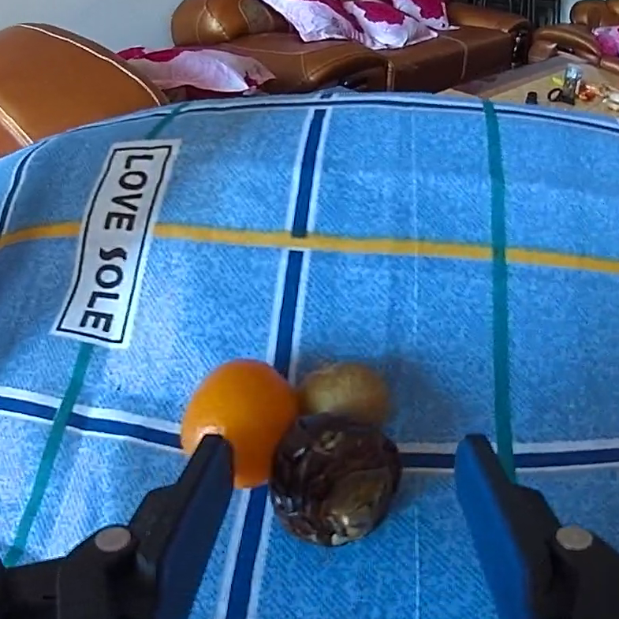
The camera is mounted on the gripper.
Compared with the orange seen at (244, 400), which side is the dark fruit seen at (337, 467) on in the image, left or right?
right
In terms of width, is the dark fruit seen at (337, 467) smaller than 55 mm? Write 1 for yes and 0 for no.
1
